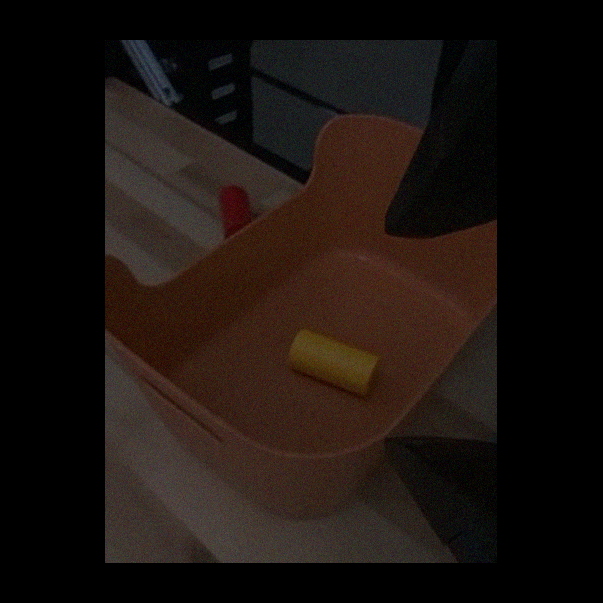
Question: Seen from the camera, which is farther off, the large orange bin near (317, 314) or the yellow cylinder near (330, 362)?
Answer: large orange bin

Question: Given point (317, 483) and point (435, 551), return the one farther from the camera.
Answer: point (435, 551)

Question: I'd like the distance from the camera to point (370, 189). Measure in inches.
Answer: 16.9

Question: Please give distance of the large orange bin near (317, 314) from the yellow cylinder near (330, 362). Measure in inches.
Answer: 2.9

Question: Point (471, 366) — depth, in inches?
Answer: 15.3

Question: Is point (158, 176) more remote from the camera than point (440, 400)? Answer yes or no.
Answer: Yes.

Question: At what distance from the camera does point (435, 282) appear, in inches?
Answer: 17.2

